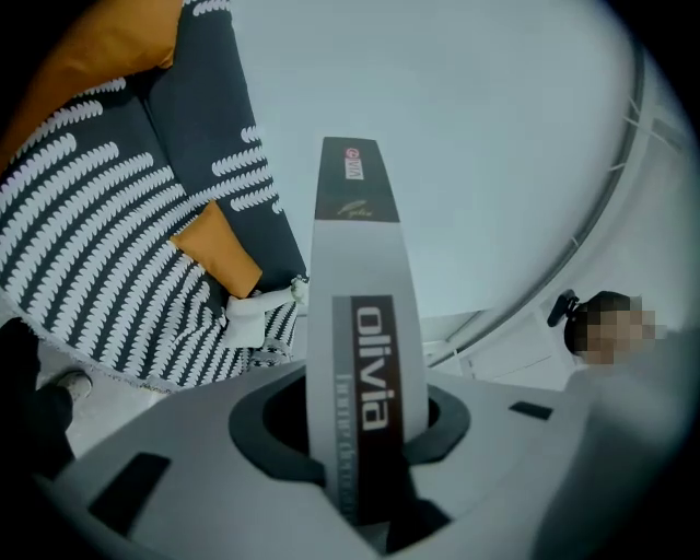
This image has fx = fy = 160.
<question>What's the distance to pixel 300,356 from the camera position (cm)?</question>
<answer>111.5</answer>
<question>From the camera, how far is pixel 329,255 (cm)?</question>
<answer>8.6</answer>
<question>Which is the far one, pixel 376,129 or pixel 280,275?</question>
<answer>pixel 280,275</answer>
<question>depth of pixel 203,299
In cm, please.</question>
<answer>45.3</answer>
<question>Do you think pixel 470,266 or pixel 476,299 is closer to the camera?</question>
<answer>pixel 470,266</answer>
